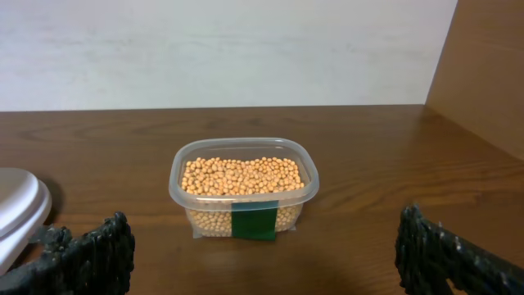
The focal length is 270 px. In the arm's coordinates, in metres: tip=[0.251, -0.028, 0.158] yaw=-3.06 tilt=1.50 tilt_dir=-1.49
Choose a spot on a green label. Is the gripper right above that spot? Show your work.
Green label: pixel (251, 222)
Going straight down, the gripper lands: below the image
Gap right in the image ~ -0.007 m
Gap up in the image ~ 0.139 m
Image right, in the arm's axes = (cos(yaw), sin(yaw)) = (cos(-3.06), sin(-3.06)) = (-0.997, -0.082)
Image up, in the arm's axes = (-sin(yaw), cos(yaw)) = (0.082, -0.997)
Move = gap right * image right + gap up * image up = -0.007 * (-0.997, -0.082) + 0.139 * (0.082, -0.997) = (0.018, -0.138) m
New position = tip + move = (0.251, -0.028) + (0.018, -0.138) = (0.269, -0.166) m
Length of the move = sqrt(0.018**2 + (-0.138)**2) = 0.139 m
Lined up (within 0.02 m)? 0.139 >= 0.02, so no
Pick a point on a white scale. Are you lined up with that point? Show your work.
White scale: pixel (24, 192)
Going straight down, the gripper lands: below the image
Gap right in the image ~ -0.262 m
Gap up in the image ~ 0.165 m
Image right, in the arm's axes = (cos(yaw), sin(yaw)) = (cos(-3.06), sin(-3.06)) = (-0.997, -0.082)
Image up, in the arm's axes = (-sin(yaw), cos(yaw)) = (0.082, -0.997)
Move = gap right * image right + gap up * image up = -0.262 * (-0.997, -0.082) + 0.165 * (0.082, -0.997) = (0.275, -0.143) m
New position = tip + move = (0.251, -0.028) + (0.275, -0.143) = (0.526, -0.171) m
Length of the move = sqrt(0.275**2 + (-0.143)**2) = 0.310 m
Lined up (within 0.02 m)? 0.310 >= 0.02, so no
